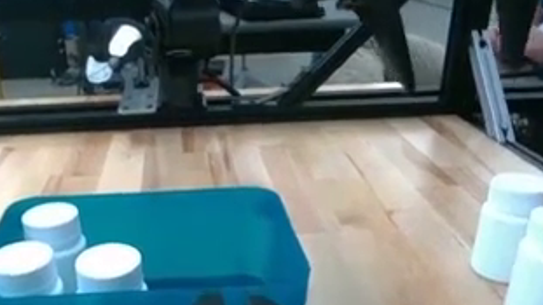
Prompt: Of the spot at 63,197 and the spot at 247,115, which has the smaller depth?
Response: spot at 63,197

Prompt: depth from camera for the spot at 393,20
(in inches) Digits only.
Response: 14.6

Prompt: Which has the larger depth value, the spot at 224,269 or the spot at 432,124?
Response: spot at 432,124

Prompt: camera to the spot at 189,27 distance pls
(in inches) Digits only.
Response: 27.0

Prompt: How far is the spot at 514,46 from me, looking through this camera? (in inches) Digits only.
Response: 15.8

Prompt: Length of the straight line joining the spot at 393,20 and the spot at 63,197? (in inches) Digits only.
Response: 9.7

